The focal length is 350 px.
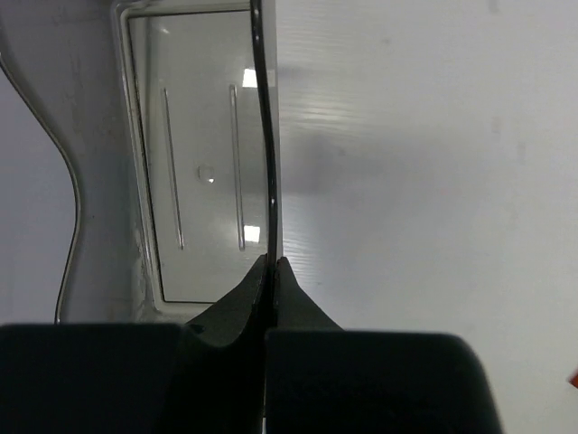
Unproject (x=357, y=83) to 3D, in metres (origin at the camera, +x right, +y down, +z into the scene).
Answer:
(0.055, -0.108, 0.281)

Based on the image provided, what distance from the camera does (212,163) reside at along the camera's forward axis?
291 millimetres

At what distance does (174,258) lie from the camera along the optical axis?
1.023ft

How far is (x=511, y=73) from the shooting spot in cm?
27.2

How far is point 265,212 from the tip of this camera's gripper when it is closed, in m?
0.15

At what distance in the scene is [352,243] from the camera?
310 mm

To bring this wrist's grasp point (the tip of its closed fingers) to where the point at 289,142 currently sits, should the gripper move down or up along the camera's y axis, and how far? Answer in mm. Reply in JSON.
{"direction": "up", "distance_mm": 82}

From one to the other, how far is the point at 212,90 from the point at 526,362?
368 millimetres

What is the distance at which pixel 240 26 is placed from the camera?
0.27 m

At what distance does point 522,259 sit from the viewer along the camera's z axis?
303mm

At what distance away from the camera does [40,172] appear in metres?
0.30

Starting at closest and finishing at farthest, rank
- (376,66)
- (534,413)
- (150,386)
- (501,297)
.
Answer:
(150,386) → (376,66) → (501,297) → (534,413)

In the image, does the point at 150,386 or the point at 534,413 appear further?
the point at 534,413

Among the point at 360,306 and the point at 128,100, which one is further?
the point at 360,306

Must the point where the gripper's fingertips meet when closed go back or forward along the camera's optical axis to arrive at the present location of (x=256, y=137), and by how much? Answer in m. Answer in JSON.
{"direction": "forward", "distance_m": 0.137}

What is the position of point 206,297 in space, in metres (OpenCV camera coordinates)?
(-0.074, 0.070, 0.319)

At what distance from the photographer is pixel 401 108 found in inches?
11.13

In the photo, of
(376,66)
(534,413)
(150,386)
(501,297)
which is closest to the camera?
(150,386)

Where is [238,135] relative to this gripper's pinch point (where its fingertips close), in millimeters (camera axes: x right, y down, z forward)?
(-34, -85, 136)

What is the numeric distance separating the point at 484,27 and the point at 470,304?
22.8cm

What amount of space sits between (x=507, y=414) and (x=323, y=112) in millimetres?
331

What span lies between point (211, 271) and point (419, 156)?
20.3cm

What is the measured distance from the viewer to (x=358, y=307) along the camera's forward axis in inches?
12.70

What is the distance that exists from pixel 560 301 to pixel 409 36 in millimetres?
263

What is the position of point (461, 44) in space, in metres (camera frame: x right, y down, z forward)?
(0.134, -0.134, 0.269)

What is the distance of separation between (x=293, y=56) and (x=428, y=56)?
105mm

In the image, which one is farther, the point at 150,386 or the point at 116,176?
the point at 116,176
